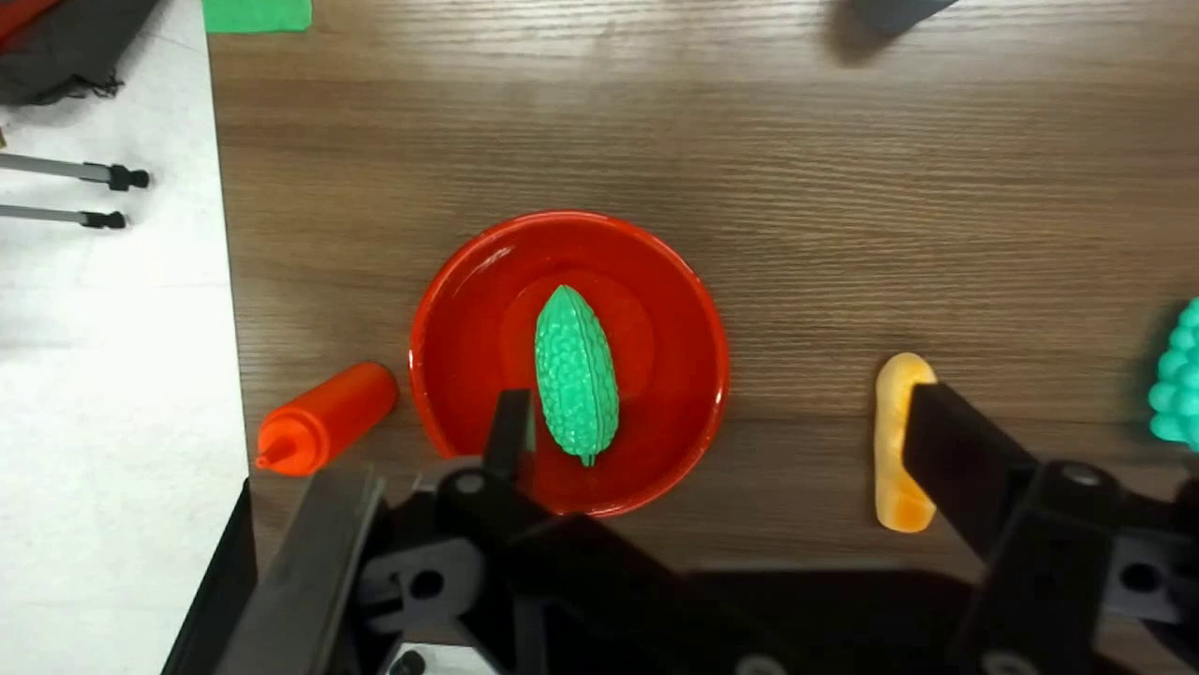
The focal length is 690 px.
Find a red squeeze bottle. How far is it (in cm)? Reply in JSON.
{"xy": [341, 409], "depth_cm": 34.4}
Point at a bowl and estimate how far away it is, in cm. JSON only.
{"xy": [677, 352], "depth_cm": 37.0}
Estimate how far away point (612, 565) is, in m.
0.088
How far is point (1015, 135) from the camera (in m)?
0.350
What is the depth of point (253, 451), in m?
0.422
